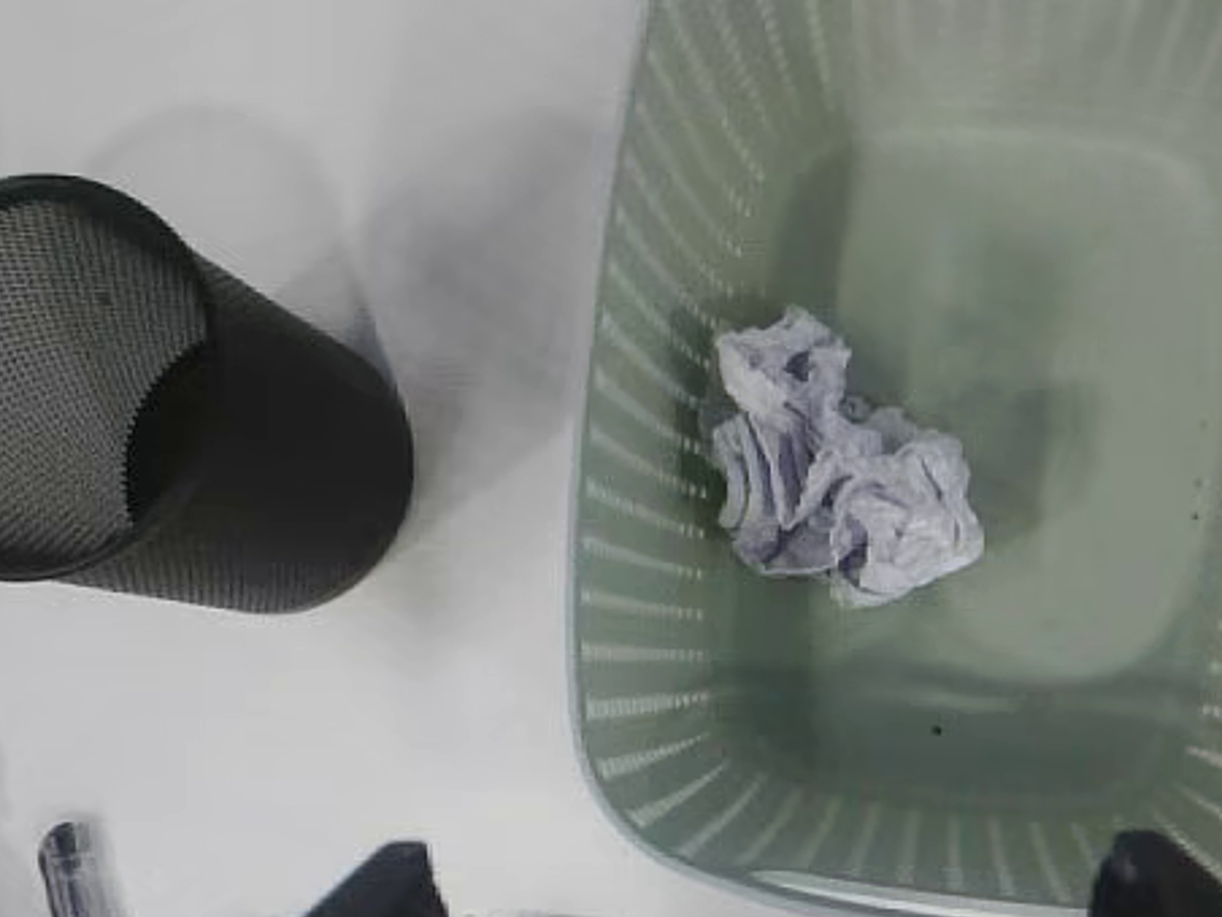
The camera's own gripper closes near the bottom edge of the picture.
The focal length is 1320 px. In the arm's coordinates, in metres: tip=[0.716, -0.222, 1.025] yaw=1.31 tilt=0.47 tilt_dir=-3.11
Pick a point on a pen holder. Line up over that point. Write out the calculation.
Pen holder: pixel (125, 426)
Where the gripper would land: (867, 715)
Error right in the image ~ -0.201 m
Error up in the image ~ 0.079 m
Image right, in the arm's axes = (cos(yaw), sin(yaw)) = (cos(1.31), sin(1.31)) = (0.258, 0.966)
Image up, in the arm's axes = (-sin(yaw), cos(yaw)) = (-0.966, 0.258)
Move = error right * image right + error up * image up = -0.201 * (0.258, 0.966) + 0.079 * (-0.966, 0.258) = (-0.128, -0.174) m
New position = tip + move = (0.716, -0.222) + (-0.128, -0.174) = (0.588, -0.396) m
Distance to move = sqrt((-0.128)**2 + (-0.174)**2) = 0.216 m
Lined up before the move (within 0.02 m)? 0.216 >= 0.02, so no
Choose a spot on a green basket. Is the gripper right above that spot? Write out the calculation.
Green basket: pixel (1104, 231)
Where the gripper would land: (867, 715)
Error right in the image ~ 0.061 m
Error up in the image ~ 0.125 m
Image right, in the arm's axes = (cos(yaw), sin(yaw)) = (cos(1.31), sin(1.31)) = (0.258, 0.966)
Image up, in the arm's axes = (-sin(yaw), cos(yaw)) = (-0.966, 0.258)
Move = error right * image right + error up * image up = 0.061 * (0.258, 0.966) + 0.125 * (-0.966, 0.258) = (-0.105, 0.091) m
New position = tip + move = (0.716, -0.222) + (-0.105, 0.091) = (0.611, -0.131) m
Distance to move = sqrt((-0.105)**2 + 0.091**2) = 0.139 m
Lined up (within 0.02 m)? 0.139 >= 0.02, so no
